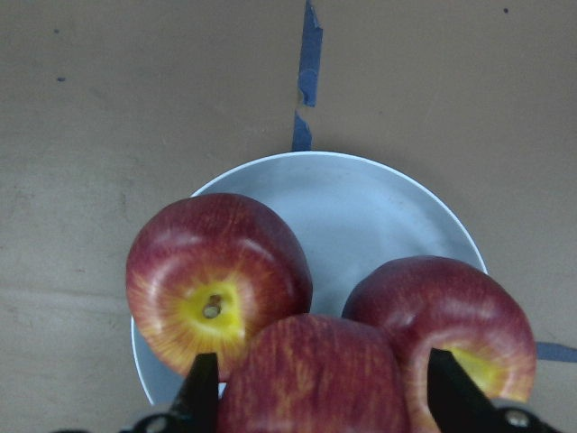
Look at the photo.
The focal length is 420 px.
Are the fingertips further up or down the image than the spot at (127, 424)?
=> Up
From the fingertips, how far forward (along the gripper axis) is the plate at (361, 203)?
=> Approx. 5.8 cm
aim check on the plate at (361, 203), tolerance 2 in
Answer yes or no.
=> No
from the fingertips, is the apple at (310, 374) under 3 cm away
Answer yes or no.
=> No
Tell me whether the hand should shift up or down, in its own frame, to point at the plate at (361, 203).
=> Up
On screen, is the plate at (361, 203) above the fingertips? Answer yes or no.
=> Yes
